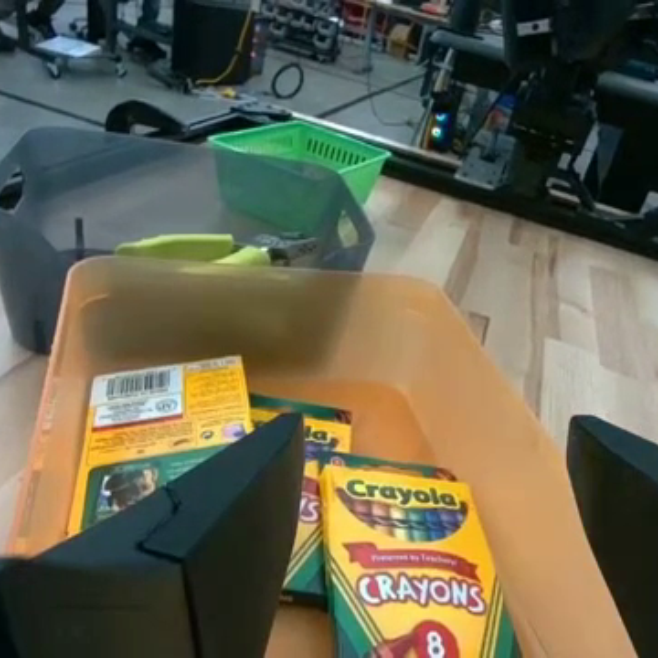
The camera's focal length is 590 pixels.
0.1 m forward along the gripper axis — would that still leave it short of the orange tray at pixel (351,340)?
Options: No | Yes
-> Yes
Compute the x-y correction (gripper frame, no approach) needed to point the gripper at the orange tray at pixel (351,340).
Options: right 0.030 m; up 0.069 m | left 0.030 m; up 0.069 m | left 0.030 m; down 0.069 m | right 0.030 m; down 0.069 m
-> left 0.030 m; down 0.069 m
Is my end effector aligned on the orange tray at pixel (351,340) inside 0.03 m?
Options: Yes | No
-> No
